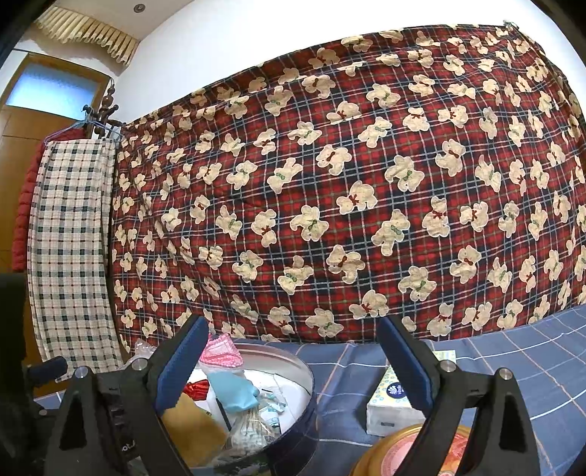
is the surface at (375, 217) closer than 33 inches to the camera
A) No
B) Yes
B
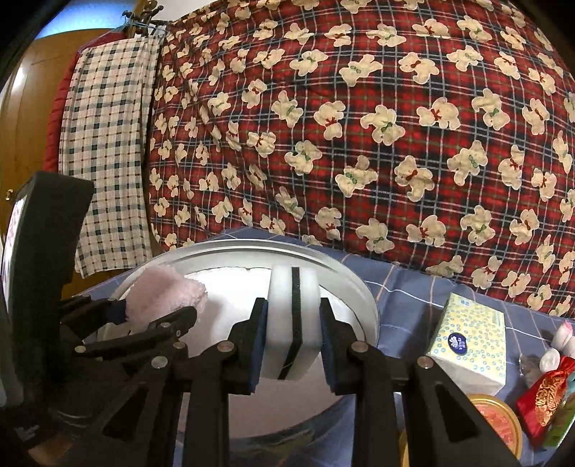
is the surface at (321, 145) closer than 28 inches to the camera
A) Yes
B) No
A
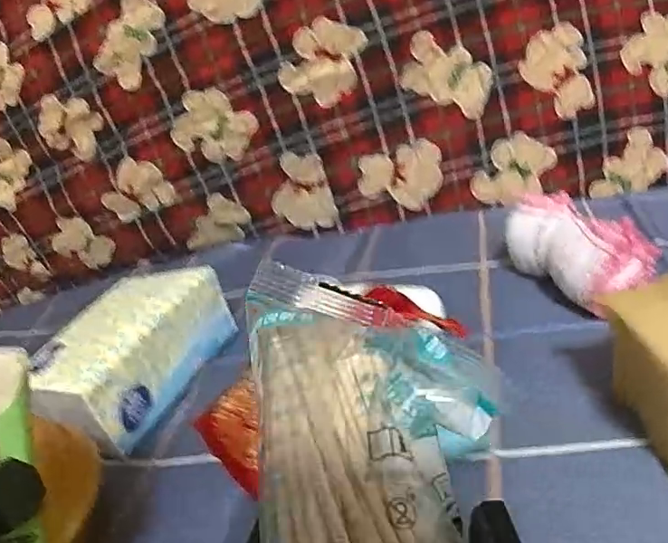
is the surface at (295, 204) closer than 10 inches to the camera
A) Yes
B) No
B
